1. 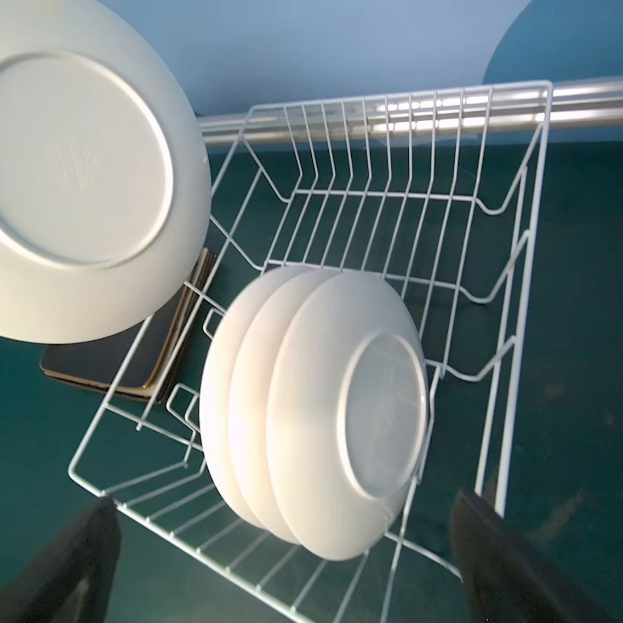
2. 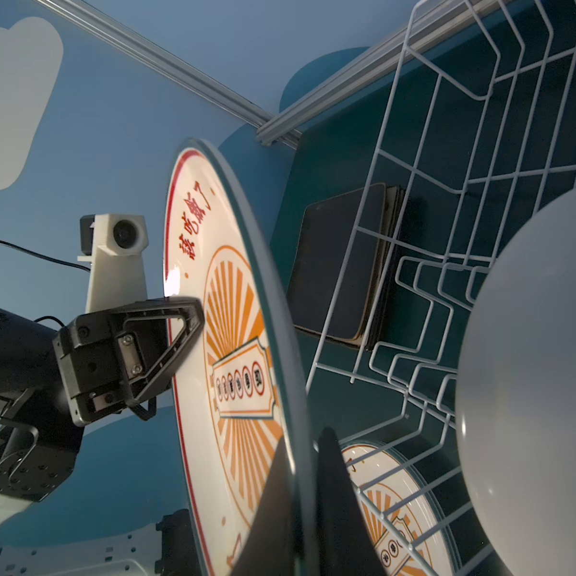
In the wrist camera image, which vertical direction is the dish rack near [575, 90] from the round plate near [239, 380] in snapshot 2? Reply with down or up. up
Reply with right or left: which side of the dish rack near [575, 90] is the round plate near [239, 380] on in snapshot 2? left
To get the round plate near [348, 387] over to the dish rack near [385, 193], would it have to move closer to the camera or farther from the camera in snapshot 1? farther
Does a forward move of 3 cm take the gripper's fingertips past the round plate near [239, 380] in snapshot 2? no
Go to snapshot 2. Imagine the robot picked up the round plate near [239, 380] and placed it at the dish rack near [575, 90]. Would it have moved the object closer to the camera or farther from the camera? farther
